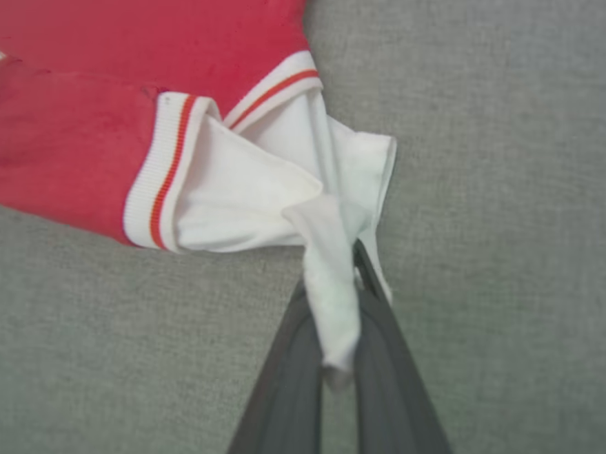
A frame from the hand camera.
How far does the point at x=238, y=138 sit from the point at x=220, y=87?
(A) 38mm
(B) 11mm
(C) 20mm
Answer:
(A) 38mm
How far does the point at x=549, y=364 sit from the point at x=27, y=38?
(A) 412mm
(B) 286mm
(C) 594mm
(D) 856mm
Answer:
(B) 286mm
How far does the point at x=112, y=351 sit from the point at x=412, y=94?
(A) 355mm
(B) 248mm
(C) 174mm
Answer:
(C) 174mm
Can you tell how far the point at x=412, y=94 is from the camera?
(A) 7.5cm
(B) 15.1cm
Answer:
(B) 15.1cm
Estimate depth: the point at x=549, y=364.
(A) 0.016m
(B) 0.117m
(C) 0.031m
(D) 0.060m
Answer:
(B) 0.117m
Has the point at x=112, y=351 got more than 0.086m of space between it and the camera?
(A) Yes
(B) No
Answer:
(A) Yes
